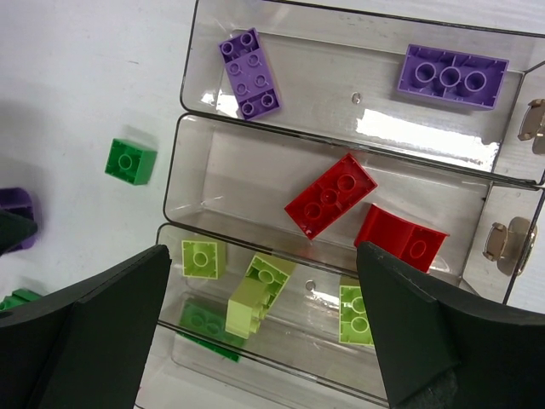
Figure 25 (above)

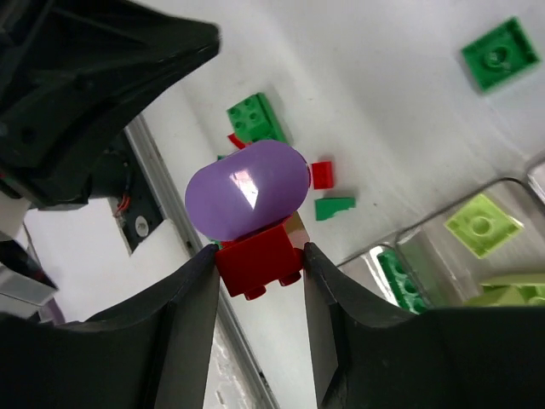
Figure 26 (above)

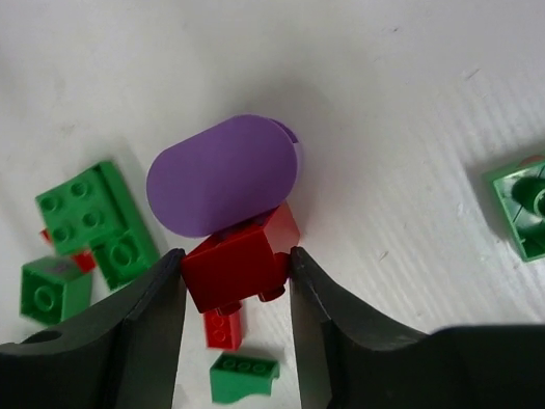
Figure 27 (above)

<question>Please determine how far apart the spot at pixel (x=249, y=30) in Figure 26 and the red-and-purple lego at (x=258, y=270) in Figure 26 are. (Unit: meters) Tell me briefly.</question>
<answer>0.284 m</answer>
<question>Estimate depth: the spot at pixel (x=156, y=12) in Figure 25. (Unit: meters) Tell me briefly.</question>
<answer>It's 0.285 m away.</answer>
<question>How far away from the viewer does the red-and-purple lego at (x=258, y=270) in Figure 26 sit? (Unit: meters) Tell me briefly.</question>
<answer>It's roughly 0.137 m from the lens.</answer>
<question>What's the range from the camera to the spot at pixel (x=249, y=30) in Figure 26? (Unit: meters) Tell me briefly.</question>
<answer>Depth: 0.335 m.</answer>
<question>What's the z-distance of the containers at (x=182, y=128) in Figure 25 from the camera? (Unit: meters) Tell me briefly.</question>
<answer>It's roughly 0.231 m from the lens.</answer>
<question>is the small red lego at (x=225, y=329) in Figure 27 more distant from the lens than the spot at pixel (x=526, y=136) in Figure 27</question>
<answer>yes</answer>
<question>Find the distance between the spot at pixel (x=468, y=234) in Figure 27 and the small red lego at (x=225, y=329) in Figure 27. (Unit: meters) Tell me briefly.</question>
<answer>About 0.119 m apart.</answer>
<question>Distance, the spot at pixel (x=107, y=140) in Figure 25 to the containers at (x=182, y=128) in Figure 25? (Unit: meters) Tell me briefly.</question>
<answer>Roughly 0.121 m in a straight line.</answer>
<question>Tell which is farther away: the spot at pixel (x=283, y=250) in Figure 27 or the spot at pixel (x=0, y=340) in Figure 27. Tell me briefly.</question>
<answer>The spot at pixel (x=0, y=340) in Figure 27, I'd say.</answer>
